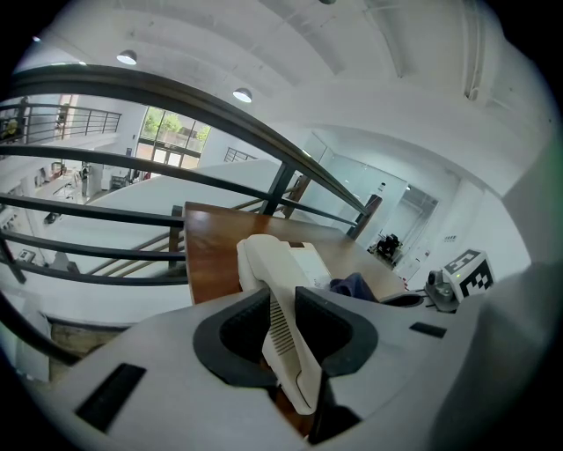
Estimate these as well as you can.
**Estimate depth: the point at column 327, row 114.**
Approx. 2.44 meters

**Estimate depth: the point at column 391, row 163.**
Approx. 2.92 meters

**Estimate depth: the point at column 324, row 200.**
Approx. 4.19 meters

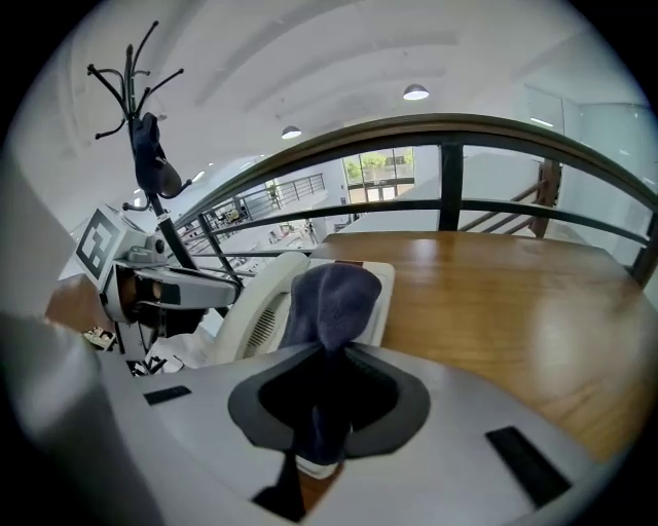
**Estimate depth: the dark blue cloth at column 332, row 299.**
Approx. 0.11 meters

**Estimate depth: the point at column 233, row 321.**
Approx. 0.14 meters

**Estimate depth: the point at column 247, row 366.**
Approx. 0.07 meters

